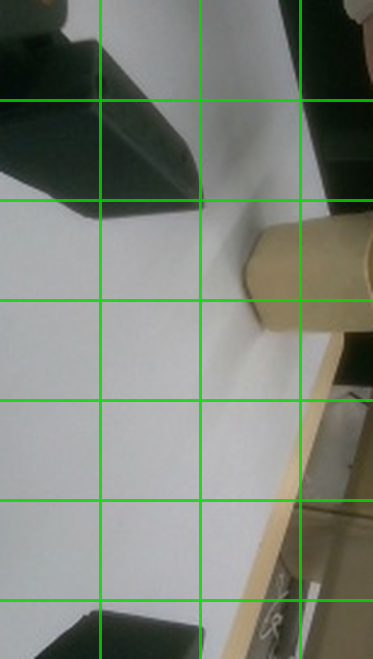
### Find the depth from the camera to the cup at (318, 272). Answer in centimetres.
Around 41.6 centimetres.

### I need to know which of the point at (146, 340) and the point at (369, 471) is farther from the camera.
I'd go with the point at (369, 471).

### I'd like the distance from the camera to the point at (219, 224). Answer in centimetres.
Looks like 42.5 centimetres.

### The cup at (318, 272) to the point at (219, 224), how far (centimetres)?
Somewhere around 8.8 centimetres.

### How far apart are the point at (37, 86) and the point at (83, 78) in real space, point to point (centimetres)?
Around 0.6 centimetres, point to point.

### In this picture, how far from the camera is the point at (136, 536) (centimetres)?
Somewhere near 33.2 centimetres.

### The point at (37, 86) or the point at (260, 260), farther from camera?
Farther: the point at (260, 260)

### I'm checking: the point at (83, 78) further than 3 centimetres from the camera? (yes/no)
Yes

